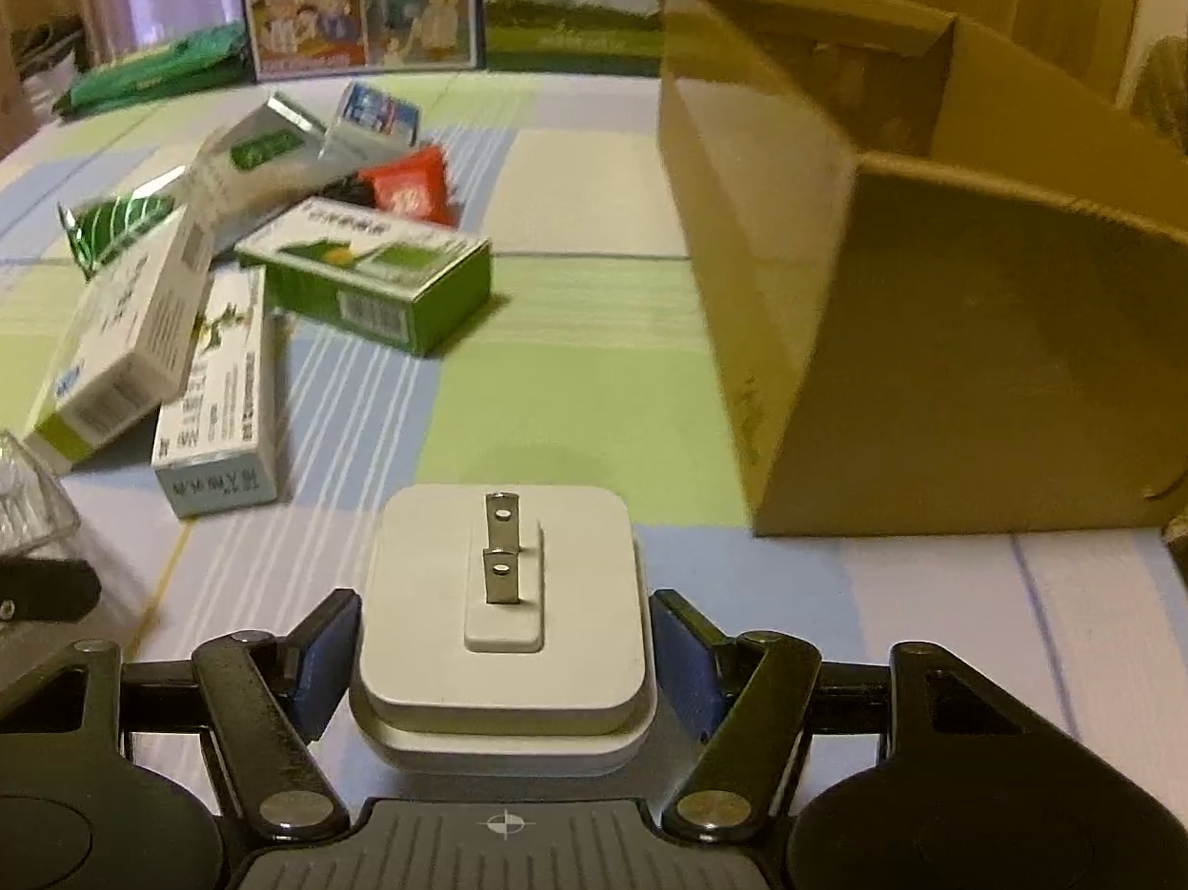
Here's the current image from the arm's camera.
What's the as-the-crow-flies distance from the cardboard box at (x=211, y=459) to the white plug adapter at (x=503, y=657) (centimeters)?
14.2 cm.
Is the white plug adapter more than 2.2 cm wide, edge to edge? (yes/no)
Yes.
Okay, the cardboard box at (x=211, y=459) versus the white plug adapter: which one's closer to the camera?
The white plug adapter.
